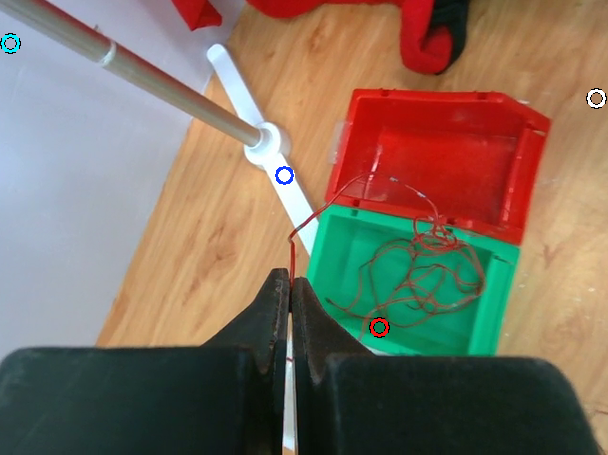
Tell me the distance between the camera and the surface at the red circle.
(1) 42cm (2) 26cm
1
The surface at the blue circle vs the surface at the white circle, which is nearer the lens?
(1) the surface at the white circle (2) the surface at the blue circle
1
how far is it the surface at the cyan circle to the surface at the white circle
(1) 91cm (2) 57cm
2
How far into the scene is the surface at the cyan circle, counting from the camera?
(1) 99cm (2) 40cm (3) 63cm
2
